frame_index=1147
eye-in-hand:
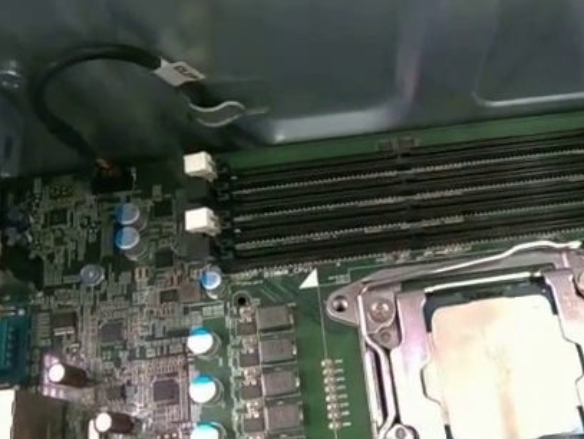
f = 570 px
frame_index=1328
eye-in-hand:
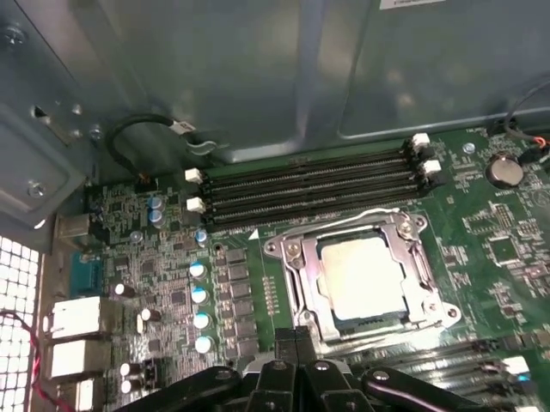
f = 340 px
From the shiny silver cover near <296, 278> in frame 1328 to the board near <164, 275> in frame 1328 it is 3 inches.
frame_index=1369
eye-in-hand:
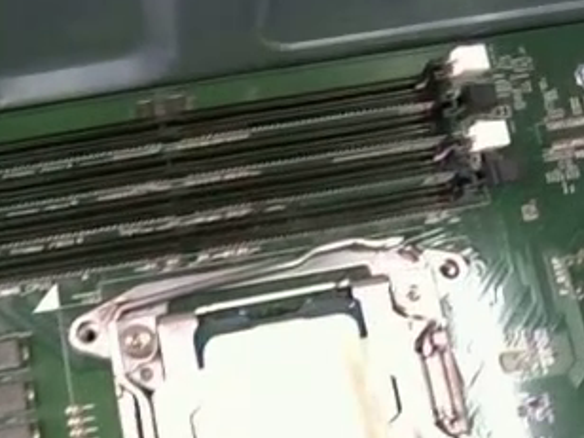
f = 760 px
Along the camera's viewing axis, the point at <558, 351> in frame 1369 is 8 inches out.
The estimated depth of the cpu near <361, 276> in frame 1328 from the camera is 8 inches.
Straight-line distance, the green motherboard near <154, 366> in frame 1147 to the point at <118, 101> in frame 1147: 3 inches.
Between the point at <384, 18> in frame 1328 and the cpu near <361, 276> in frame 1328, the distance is 5 inches.
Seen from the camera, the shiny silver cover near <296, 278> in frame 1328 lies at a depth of 8 inches.
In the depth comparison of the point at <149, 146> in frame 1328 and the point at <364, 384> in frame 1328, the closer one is the point at <364, 384> in frame 1328.
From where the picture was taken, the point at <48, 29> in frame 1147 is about 6 inches away.
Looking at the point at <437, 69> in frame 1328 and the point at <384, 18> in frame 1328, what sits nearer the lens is the point at <384, 18> in frame 1328.
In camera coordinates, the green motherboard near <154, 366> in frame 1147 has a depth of 7 inches.
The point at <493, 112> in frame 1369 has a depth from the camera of 8 inches.
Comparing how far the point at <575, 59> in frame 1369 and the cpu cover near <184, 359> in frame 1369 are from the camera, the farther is the point at <575, 59> in frame 1369.
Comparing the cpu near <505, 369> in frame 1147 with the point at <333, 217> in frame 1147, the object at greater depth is the point at <333, 217> in frame 1147.
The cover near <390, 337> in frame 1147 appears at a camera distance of 7 inches.
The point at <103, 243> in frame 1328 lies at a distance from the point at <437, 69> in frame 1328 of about 9 inches.
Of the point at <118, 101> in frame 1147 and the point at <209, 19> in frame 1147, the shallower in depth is the point at <209, 19> in frame 1147.
